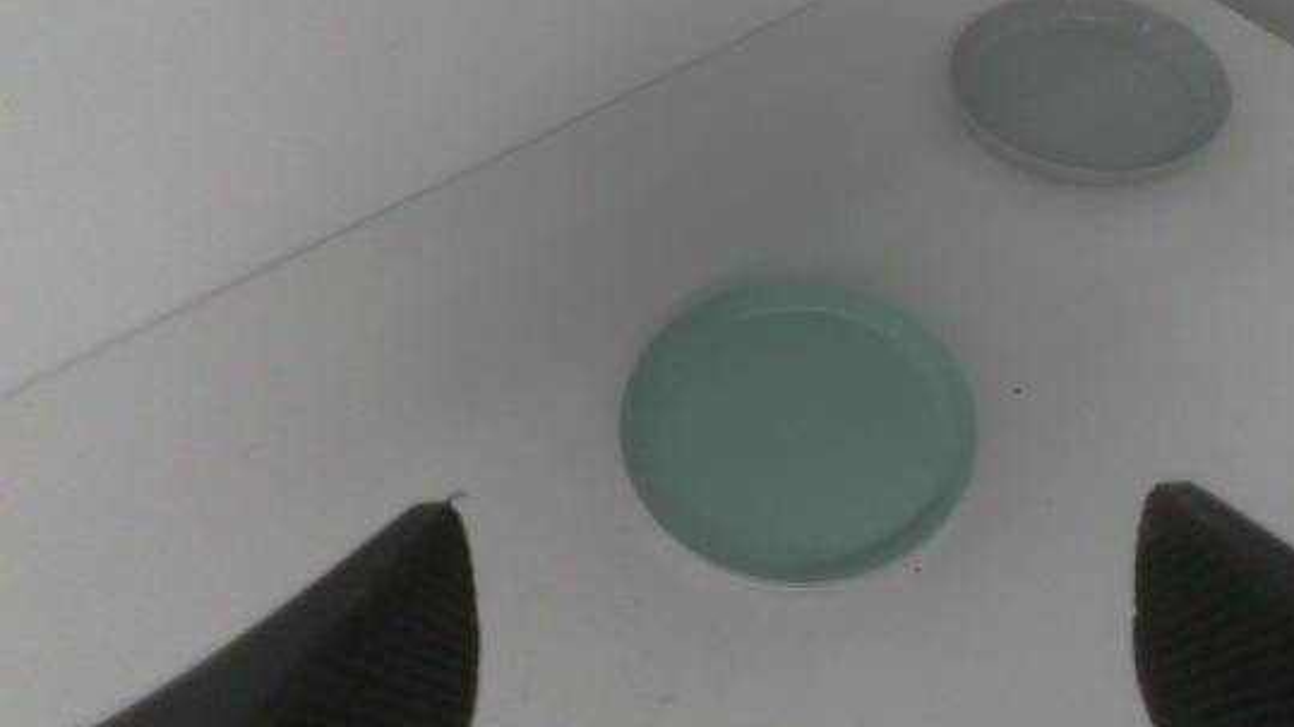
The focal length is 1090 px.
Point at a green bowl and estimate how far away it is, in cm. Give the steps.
Position in the image: (798, 423)
Edge pixels: (622, 434), (975, 434)
Size in the image = 975 − 622 = 353 px
Physical size ≈ 18.8 cm
Distance from the camera = focal length × physical size / size in the image = 1090 × 18.8 / 353 = 58.1 cm
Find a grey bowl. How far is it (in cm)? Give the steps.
Position in the image: (1086, 80)
Edge pixels: (954, 87), (1227, 87)
Size in the image = 1227 − 954 = 273 px
Physical size ≈ 17.8 cm
Distance from the camera = focal length × physical size / size in the image = 1090 × 17.8 / 273 = 71.1 cm
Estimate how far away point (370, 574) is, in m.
0.10
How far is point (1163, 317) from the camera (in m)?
0.63
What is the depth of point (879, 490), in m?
0.56
